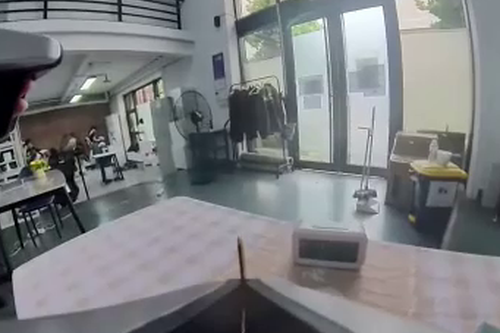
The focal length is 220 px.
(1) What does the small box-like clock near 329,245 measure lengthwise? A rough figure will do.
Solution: 133 mm
